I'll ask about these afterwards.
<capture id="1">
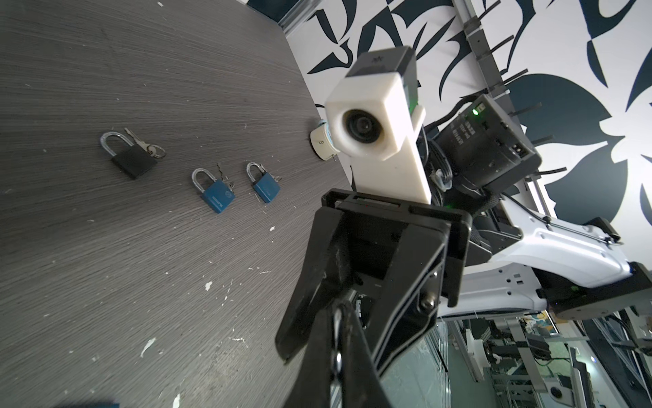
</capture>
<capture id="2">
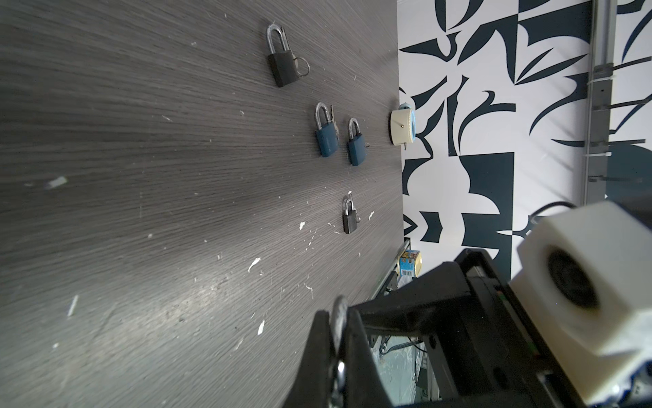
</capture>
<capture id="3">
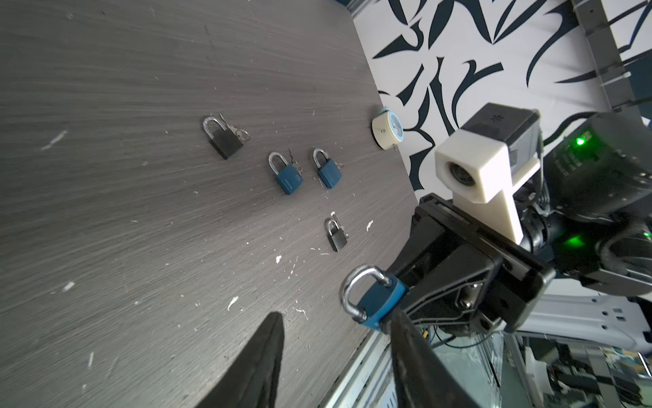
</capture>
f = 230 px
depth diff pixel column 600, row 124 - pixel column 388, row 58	-56.2 centimeters
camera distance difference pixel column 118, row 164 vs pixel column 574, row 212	5.0 centimeters
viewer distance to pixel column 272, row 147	36.2 centimeters
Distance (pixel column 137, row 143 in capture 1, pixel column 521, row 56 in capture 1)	77.6 centimeters
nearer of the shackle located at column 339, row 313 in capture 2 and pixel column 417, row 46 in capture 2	the shackle located at column 339, row 313 in capture 2
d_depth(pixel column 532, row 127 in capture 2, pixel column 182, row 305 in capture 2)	44.1 centimeters
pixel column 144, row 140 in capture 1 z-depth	28.4 centimeters
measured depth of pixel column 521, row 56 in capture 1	54.1 centimeters
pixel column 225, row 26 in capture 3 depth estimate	35.4 centimeters
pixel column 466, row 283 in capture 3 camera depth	15.1 centimeters
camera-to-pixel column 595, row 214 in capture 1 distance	55.4 centimeters
